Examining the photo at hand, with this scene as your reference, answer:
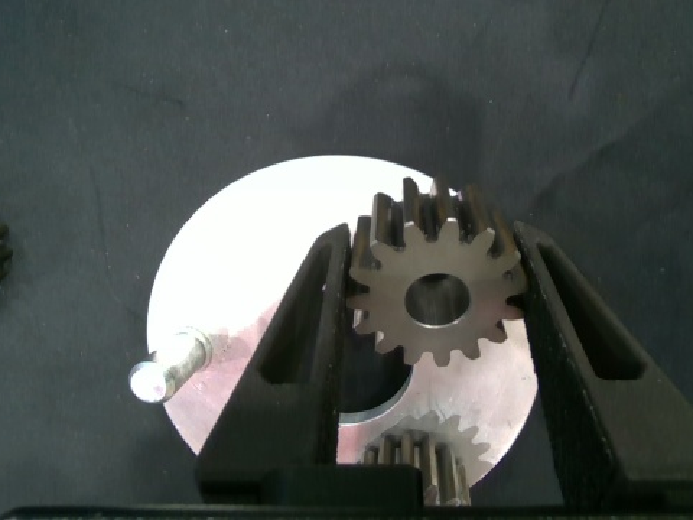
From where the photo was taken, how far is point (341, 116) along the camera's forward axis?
150 millimetres

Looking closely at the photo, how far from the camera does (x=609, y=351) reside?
0.266 feet

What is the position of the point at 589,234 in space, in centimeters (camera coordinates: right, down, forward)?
(8.0, -0.8, 14.7)

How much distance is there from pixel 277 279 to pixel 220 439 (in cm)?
9.3

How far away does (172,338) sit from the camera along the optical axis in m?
0.167

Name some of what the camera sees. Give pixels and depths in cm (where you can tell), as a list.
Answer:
- small silvery toothed metal gear (433, 301): 11.1 cm
- flat white ring-shaped disc (243, 247)

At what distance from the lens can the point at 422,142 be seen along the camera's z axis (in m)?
0.148

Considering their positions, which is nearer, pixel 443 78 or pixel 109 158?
pixel 443 78

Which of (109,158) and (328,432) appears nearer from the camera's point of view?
(328,432)

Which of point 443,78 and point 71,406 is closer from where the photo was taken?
point 443,78

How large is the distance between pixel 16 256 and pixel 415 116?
0.493 ft

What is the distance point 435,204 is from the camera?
0.342 feet

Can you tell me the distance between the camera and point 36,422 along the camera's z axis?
19.5 centimetres

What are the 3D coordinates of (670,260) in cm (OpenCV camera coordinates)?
(10.7, 0.0, 14.6)

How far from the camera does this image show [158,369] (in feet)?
0.487

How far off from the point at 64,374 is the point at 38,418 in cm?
2.4

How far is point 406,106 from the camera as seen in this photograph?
14.7 cm

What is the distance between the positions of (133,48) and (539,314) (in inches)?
5.75
